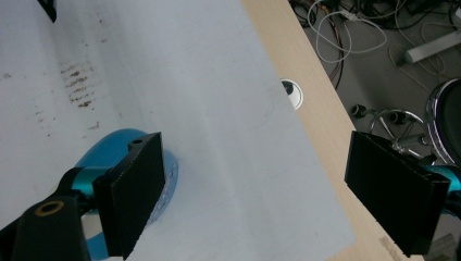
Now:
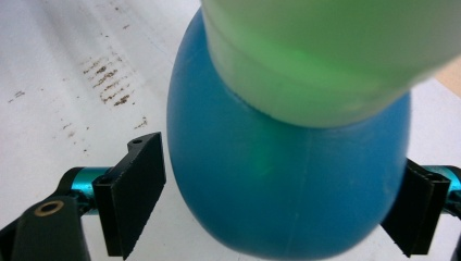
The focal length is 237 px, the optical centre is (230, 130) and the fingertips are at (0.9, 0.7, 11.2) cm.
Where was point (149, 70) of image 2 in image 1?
[112, 85]
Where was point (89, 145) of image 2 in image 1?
[53, 132]
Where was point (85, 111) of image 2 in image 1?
[55, 104]
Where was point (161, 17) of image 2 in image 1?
[134, 40]
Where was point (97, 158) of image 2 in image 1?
[56, 144]
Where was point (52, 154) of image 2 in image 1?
[24, 132]
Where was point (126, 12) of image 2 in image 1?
[107, 27]
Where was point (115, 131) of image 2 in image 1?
[74, 126]
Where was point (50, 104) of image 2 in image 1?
[29, 91]
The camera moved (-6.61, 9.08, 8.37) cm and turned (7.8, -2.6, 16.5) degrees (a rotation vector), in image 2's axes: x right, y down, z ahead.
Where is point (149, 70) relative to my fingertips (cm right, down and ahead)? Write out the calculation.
Same point in image 1: (112, 85)
Lens distortion: small
With the camera's turn undone = (112, 85) rotated by (-7.8, 2.6, -16.5) degrees = (123, 151)
Disparity in y = 151 − 70 = 81 px
Pixels from centre = 151 − 130 = 21 px
Depth = (focal length × move down − pixels from centre × move ahead) ÷ disparity = (237 × 9.08 − 21 × 8.37) ÷ 81 = (2151.96 − 175.77) ÷ 81 = 1976.19 ÷ 81 = 24.4 cm
Right of the camera = (x − centre x) × depth ÷ focal length = (149 − 230) × 24.4 ÷ 237 = -8.3 cm
Down from the camera = (y − centre y) × depth ÷ focal length = (70 − 130) × 24.4 ÷ 237 = -6.2 cm
From the fingertips = (right, down, depth) − fingertips = (-8.3, -6.2, 24.4) − (0.9, 0.7, 11.2) = (-9.2, -6.9, 13.2) cm
Would the fingertips close on that exact spot? no
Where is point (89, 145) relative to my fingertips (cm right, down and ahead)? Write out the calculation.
Same point in image 1: (53, 132)
Lens distortion: small
With the camera's turn undone = (53, 132) rotated by (-7.8, 2.6, -16.5) degrees = (77, 212)
Disparity in y = 212 − 145 = 67 px
Pixels from centre = 212 − 130 = 82 px
Depth = (focal length × move down − pixels from centre × move ahead) ÷ disparity = (237 × 9.08 − 82 × 8.37) ÷ 67 = (2151.96 − 686.34) ÷ 67 = 1465.62 ÷ 67 = 21.9 cm
Right of the camera = (x − centre x) × depth ÷ focal length = (89 − 230) × 21.9 ÷ 237 = -13.0 cm
Down from the camera = (y − centre y) × depth ÷ focal length = (145 − 130) × 21.9 ÷ 237 = 1.4 cm
From the fingertips = (right, down, depth) − fingertips = (-13.0, 1.4, 21.9) − (0.9, 0.7, 11.2) = (-13.9, 0.7, 10.7) cm
Would the fingertips close on that exact spot? no
